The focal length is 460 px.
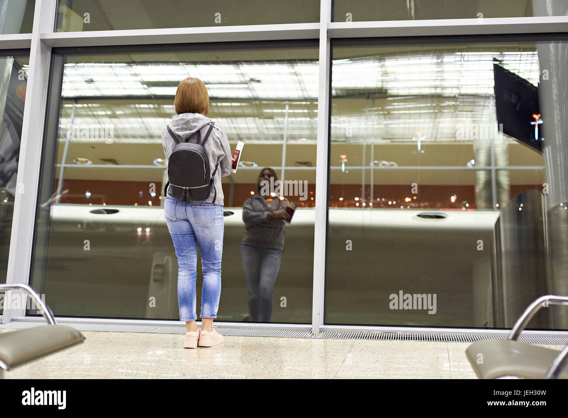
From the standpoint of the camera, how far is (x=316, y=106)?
14.3 feet

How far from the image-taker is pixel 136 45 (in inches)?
155

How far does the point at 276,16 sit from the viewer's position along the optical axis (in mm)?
3830

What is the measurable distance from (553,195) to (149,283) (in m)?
3.74

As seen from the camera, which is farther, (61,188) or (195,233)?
(61,188)

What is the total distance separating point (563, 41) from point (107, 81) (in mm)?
3998

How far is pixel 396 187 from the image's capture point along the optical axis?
13.0ft

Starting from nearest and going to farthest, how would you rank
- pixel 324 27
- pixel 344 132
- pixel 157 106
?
1. pixel 324 27
2. pixel 344 132
3. pixel 157 106

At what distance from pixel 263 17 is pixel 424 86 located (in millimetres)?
1502

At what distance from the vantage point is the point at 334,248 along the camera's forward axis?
374 centimetres

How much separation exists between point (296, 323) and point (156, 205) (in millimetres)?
1996

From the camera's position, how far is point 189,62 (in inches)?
166

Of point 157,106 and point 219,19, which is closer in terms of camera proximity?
point 219,19

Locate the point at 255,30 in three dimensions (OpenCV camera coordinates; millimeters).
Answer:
(-221, -1403, 3607)

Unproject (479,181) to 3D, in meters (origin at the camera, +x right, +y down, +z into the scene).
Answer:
(1.63, -0.23, 3.84)

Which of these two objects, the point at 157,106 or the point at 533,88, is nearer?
the point at 533,88

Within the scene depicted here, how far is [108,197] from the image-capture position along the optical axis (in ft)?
15.1

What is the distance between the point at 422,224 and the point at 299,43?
1826mm

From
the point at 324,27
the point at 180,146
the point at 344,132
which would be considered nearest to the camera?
the point at 180,146

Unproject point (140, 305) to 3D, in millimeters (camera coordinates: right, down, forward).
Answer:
(-1477, 998, 4730)

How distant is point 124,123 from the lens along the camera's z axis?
5.07m

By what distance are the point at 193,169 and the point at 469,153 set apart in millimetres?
2541

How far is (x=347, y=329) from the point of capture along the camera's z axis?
328 centimetres
